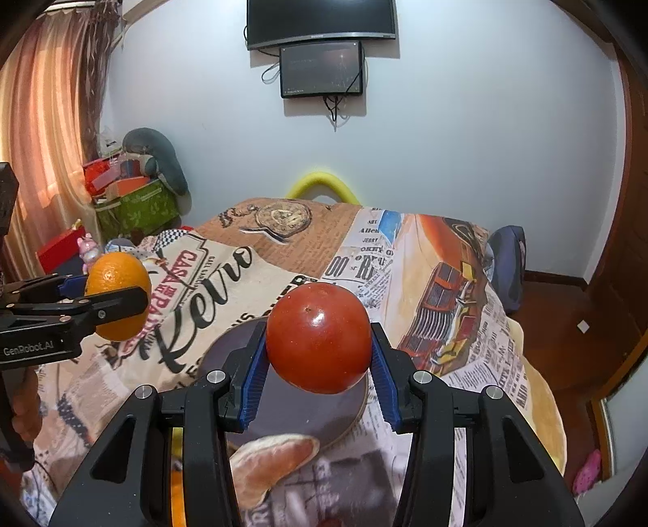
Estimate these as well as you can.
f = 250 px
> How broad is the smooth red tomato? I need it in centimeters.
4.2 cm wide.
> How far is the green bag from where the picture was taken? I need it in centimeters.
It's roughly 121.5 cm from the lens.
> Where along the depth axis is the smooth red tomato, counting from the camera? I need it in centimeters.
Roughly 8.8 cm.
